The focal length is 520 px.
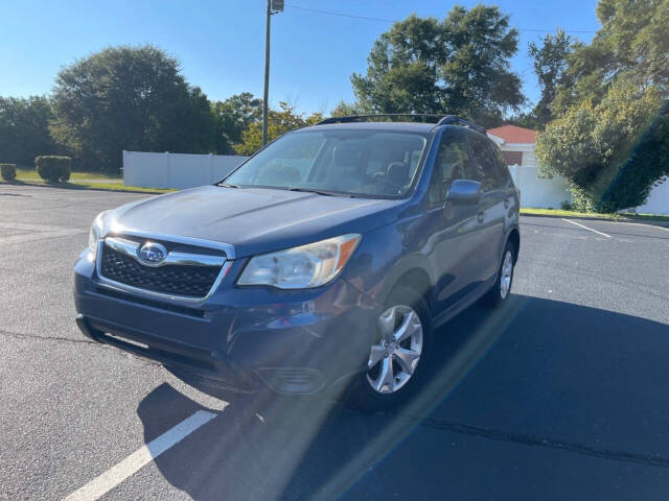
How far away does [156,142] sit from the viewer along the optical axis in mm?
44156

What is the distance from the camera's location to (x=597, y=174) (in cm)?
1895

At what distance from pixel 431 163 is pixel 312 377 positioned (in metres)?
1.90

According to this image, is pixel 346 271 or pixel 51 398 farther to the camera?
pixel 51 398

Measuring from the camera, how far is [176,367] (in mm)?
2775

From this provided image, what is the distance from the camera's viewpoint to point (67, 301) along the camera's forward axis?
5.44m

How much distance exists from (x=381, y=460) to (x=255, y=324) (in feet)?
3.45

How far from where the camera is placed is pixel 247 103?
71.8 metres

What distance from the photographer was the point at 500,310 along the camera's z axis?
18.7ft

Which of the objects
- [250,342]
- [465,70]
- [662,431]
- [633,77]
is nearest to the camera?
[250,342]

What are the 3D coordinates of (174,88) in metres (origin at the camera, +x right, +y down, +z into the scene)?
(-13.75, -13.93, 44.44)

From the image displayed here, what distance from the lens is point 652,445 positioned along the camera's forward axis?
3041mm

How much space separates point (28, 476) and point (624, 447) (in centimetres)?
322

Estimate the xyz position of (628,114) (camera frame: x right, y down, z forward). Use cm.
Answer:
(989, -459, 1744)

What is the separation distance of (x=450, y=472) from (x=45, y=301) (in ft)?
15.0

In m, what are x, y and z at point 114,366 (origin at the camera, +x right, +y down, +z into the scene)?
(-1.65, 0.88, 3.90)

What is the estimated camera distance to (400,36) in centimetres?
3812

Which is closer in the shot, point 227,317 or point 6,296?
point 227,317

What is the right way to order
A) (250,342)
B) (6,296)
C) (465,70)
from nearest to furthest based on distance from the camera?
(250,342) → (6,296) → (465,70)

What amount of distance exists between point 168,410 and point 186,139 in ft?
150

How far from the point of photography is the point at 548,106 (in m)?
48.1

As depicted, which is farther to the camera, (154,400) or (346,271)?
(154,400)

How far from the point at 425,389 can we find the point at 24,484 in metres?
2.46
